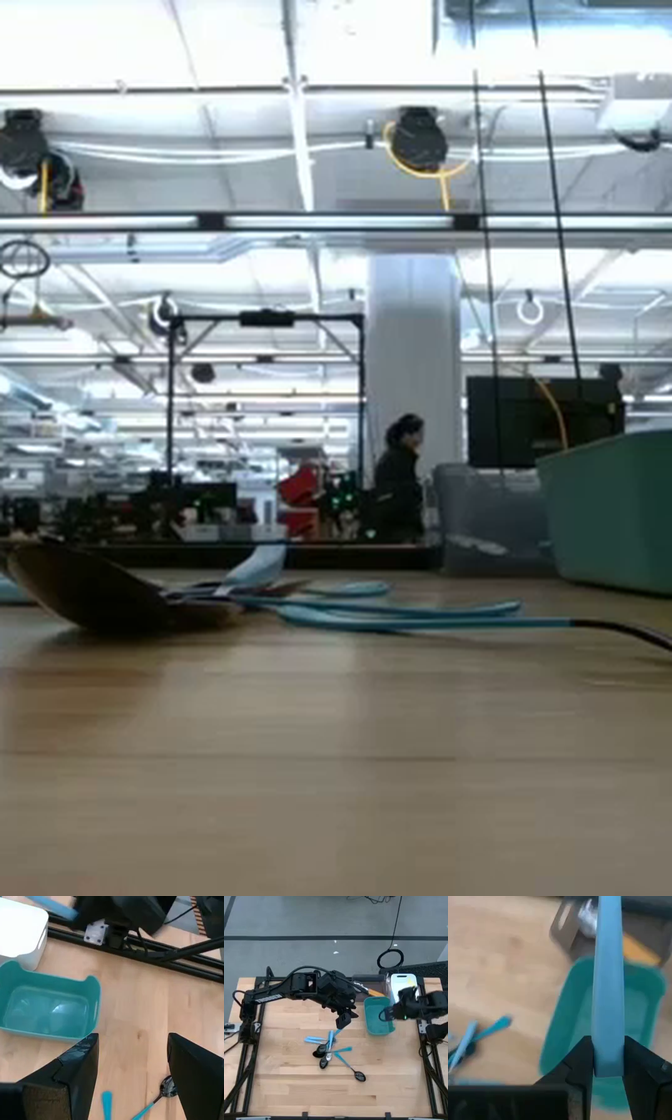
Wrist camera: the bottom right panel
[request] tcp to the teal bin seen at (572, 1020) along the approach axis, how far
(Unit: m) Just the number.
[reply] 0.232
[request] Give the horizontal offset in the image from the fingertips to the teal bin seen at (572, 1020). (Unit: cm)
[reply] 3.5 left
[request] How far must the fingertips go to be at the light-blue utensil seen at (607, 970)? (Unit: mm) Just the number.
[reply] 39
